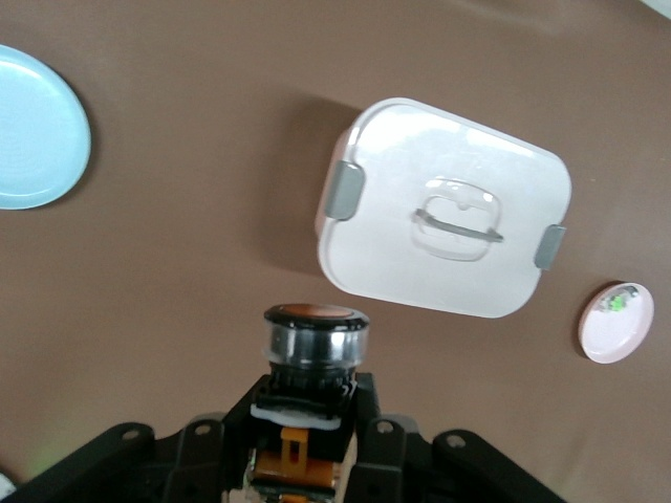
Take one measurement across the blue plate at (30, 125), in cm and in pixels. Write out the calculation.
Actual size ~ 16.3 cm
Edges: (46, 65), (46, 204)
Size in pixels = 204 - 65 = 139 px
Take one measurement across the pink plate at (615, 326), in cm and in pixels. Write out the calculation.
Actual size ~ 18.2 cm
Edges: (584, 353), (647, 290)
Size in pixels = sqrt((647 - 584)**2 + (353 - 290)**2) = 89 px
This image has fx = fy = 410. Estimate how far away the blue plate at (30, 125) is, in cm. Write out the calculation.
Distance from the camera = focal length * actual size / size in pixels = 410 * 16.3 / 139 = 48.1 cm
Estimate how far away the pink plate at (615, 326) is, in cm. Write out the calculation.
Distance from the camera = focal length * actual size / size in pixels = 410 * 18.2 / 89 = 83.8 cm
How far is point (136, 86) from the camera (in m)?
0.51
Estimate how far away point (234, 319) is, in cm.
62.9
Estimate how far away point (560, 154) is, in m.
0.71
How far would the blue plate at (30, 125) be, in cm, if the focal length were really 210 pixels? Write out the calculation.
Distance from the camera = focal length * actual size / size in pixels = 210 * 16.3 / 139 = 24.6 cm
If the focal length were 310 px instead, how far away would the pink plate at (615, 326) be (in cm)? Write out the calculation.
Distance from the camera = focal length * actual size / size in pixels = 310 * 18.2 / 89 = 63.4 cm
